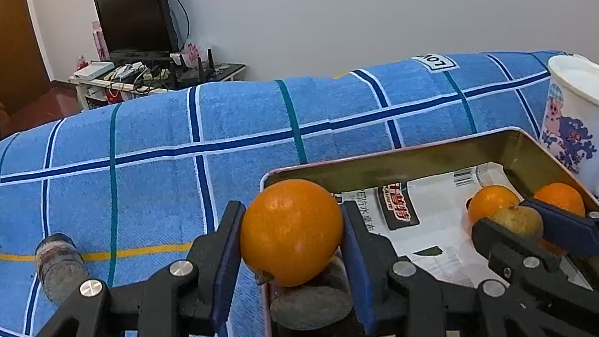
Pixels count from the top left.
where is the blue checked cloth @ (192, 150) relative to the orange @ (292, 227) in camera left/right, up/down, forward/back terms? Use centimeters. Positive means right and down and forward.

(-7.6, -1.6, 13.7)

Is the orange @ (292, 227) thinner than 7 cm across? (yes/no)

yes

